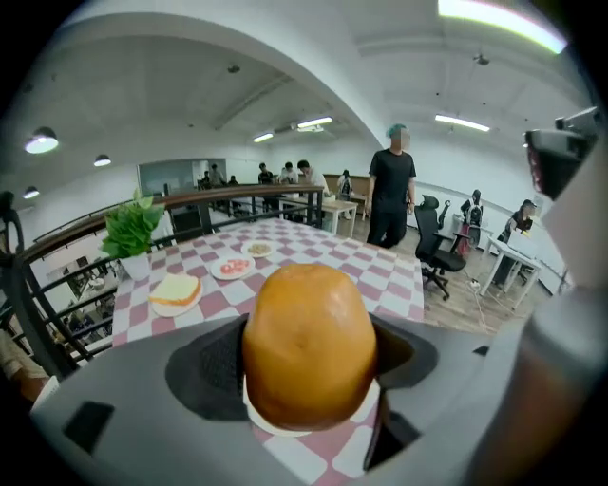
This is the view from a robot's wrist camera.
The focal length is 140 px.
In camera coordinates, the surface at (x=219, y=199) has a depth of 0.84 meters.
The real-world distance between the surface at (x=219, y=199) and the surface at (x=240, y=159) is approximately 6.25 meters.
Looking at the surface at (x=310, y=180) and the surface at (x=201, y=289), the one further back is the surface at (x=310, y=180).
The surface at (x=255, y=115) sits 3.57 meters from the camera.
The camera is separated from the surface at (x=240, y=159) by 5.52 meters.
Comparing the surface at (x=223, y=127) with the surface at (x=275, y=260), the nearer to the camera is the surface at (x=275, y=260).
